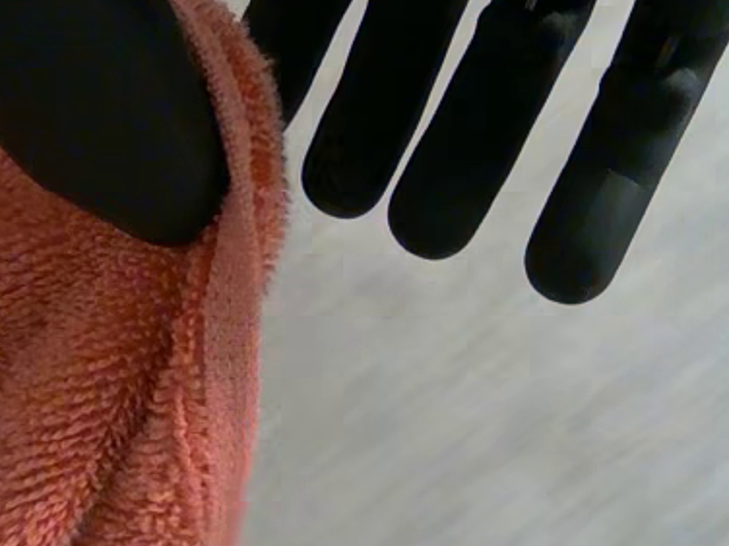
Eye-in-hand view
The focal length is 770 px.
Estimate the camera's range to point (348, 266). Point (348, 266) sits about 561 millimetres away.
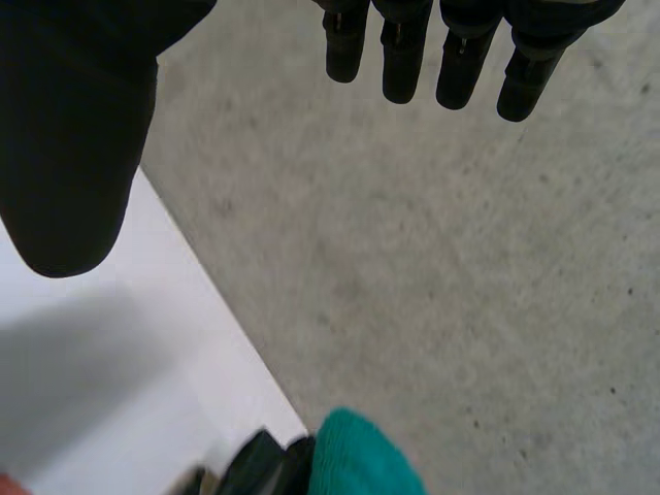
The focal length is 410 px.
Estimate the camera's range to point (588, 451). Point (588, 451) sits about 538 millimetres away.
